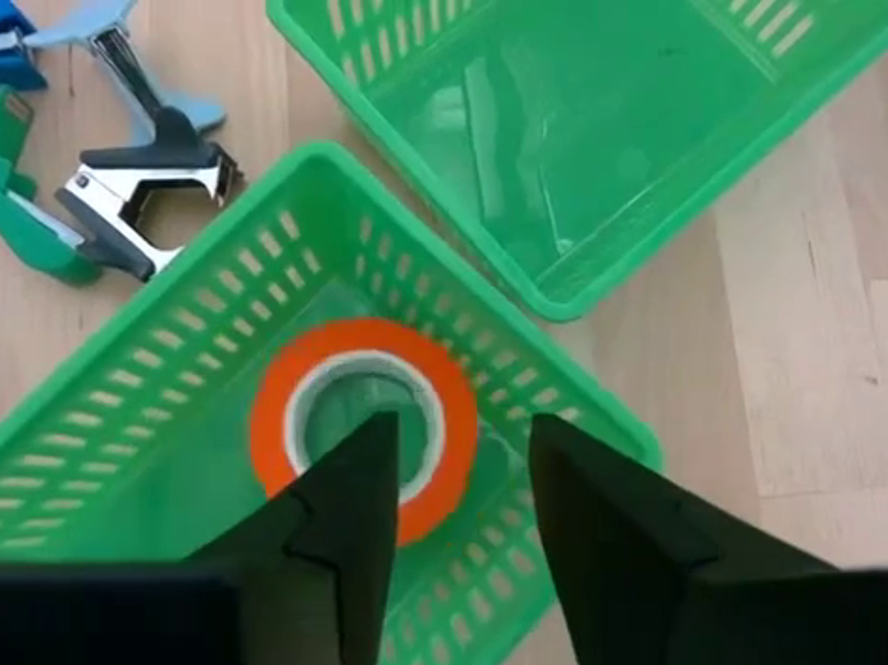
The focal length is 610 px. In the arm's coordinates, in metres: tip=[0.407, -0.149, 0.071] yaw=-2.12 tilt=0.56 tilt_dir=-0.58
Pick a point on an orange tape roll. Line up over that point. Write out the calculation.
Orange tape roll: at (459, 419)
Going straight down, the gripper lands at: (450, 449)
Error right in the picture: about 0.002 m
Error up in the picture: about 0.008 m
Picture right, in the arm's axes = (cos(yaw), sin(yaw)) = (cos(-2.12), sin(-2.12)) = (-0.522, -0.853)
Picture up, in the arm's axes = (-sin(yaw), cos(yaw)) = (0.853, -0.522)
Move = error right * picture right + error up * picture up = 0.002 * (-0.522, -0.853) + 0.008 * (0.853, -0.522) = (0.006, -0.006) m
New position = tip + move = (0.407, -0.149) + (0.006, -0.006) = (0.413, -0.155) m
Length of the move = sqrt(0.006^2 + (-0.006)^2) = 0.008 m
Lined up to begin with (within 0.02 m)? 0.008 < 0.02, so yes
